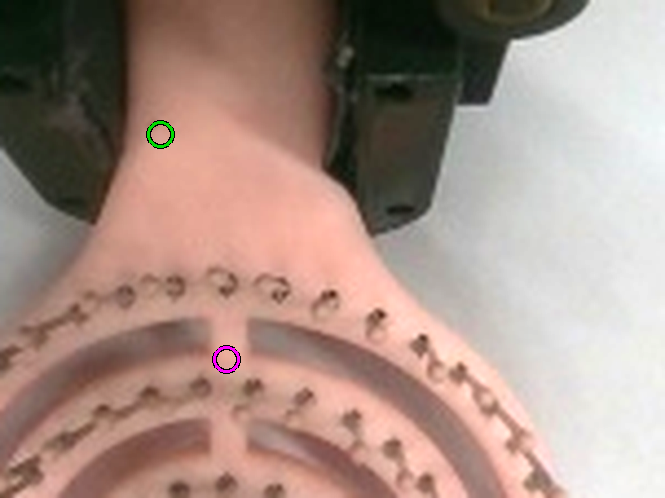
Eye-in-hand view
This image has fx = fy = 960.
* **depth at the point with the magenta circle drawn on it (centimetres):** 8
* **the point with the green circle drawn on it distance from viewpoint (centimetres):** 8
